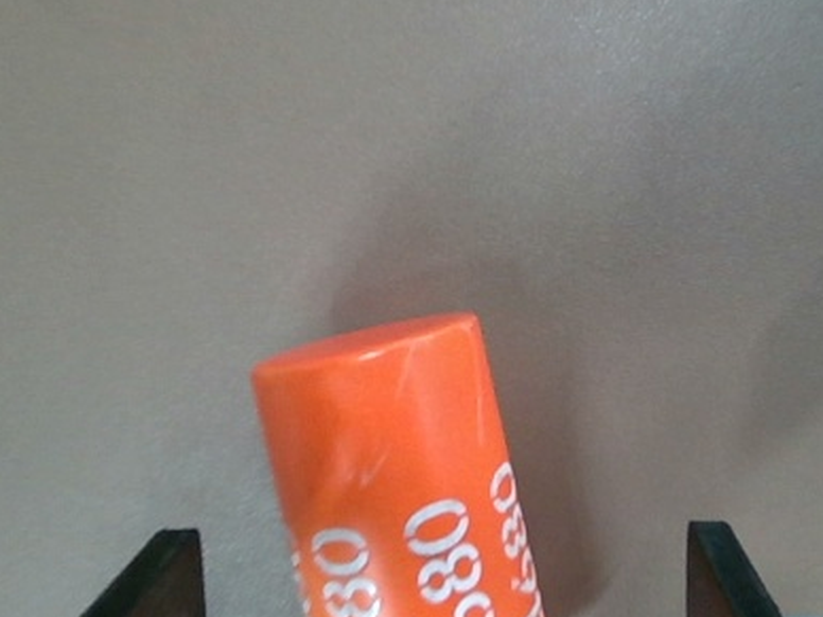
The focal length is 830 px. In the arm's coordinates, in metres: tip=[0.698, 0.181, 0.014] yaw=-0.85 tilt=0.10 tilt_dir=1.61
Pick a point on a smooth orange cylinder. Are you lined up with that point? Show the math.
Smooth orange cylinder: at (382, 431)
Where the gripper would land: (449, 544)
Gap right in the image ≈ -0.007 m
Gap up in the image ≈ 0.028 m
Image right, in the arm's axes = (cos(yaw), sin(yaw)) = (cos(-0.85), sin(-0.85)) = (0.660, -0.751)
Image up, in the arm's axes = (-sin(yaw), cos(yaw)) = (0.751, 0.660)
Move = gap right · image right + gap up · image up = -0.007 · (0.660, -0.751) + 0.028 · (0.751, 0.660) = (0.016, 0.024) m
Target = tip + move = (0.698, 0.181) + (0.016, 0.024) = (0.714, 0.205) m
Length of the move = √(0.016² + 0.024²) = 0.029 m
Lined up (within 0.02 m)? 0.029 ≥ 0.02, so no
